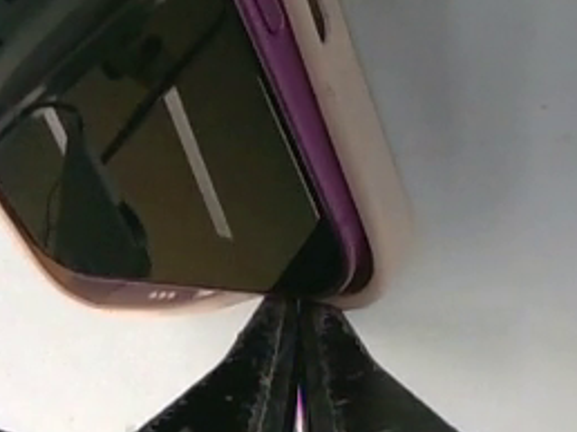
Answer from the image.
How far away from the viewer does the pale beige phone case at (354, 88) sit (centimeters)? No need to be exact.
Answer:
12 centimeters.
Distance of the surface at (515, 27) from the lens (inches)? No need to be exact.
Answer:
4 inches.
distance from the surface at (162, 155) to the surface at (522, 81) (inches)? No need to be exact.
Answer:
2 inches.
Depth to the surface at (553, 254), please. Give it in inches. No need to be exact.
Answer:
5 inches.
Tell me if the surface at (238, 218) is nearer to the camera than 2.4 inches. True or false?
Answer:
False.
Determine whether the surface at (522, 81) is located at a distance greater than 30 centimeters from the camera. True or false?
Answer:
False.
